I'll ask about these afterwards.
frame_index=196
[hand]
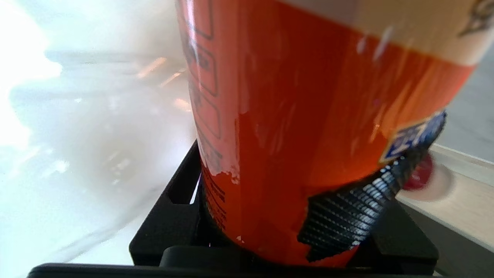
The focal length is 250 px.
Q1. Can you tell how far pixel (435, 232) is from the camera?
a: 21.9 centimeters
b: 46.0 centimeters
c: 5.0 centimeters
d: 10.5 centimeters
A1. b

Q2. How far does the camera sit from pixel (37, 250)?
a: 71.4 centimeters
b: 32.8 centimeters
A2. b

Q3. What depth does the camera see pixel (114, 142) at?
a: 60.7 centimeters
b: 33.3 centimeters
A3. b

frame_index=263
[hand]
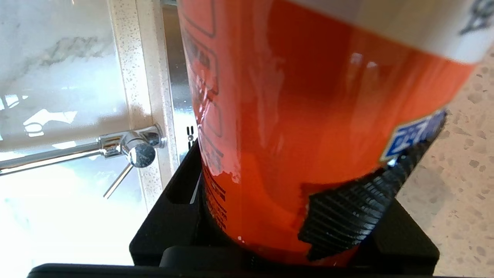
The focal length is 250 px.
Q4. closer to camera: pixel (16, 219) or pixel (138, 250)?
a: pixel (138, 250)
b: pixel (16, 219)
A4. a

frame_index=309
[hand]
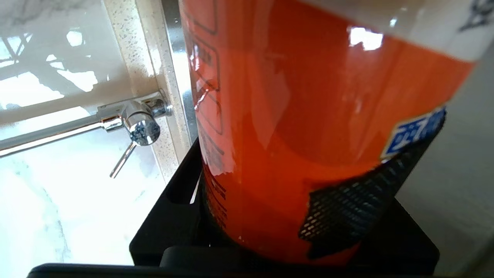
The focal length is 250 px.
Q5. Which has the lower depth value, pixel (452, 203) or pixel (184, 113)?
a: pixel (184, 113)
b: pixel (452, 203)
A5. b

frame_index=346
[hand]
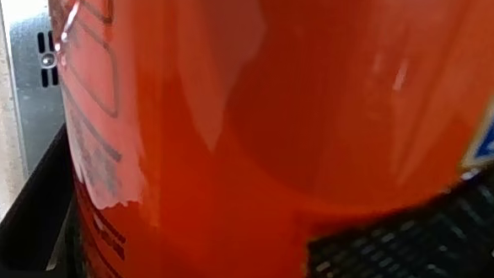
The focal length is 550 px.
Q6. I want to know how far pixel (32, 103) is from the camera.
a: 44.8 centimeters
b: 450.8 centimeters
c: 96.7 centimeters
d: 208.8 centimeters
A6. a

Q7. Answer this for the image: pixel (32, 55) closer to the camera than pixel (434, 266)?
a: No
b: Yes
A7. a

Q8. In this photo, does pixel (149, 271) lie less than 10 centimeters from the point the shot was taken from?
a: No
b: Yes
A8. b

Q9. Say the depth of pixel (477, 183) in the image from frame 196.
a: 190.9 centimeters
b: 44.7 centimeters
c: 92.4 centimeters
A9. b

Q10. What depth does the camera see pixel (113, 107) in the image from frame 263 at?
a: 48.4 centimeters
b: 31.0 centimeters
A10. a

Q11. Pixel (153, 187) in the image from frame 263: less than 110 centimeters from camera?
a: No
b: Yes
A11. b

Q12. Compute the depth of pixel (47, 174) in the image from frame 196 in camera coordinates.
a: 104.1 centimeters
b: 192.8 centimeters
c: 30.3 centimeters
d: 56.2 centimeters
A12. c

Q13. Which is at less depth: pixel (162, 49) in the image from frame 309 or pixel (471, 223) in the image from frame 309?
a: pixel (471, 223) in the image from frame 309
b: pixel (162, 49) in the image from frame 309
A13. a

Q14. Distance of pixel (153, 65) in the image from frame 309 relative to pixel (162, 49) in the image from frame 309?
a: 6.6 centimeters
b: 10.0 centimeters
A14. a

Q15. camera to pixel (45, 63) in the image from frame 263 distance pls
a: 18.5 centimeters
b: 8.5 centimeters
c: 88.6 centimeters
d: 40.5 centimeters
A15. d

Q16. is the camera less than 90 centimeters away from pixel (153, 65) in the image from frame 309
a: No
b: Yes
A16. b

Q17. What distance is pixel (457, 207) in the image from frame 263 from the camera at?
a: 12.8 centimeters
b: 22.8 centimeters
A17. a

